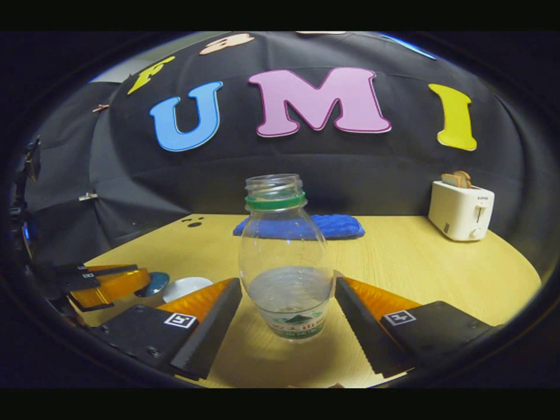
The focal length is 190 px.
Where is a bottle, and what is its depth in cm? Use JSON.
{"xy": [283, 260], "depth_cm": 11.6}
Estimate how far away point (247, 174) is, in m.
0.579
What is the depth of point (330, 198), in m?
0.578
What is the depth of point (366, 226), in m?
0.524
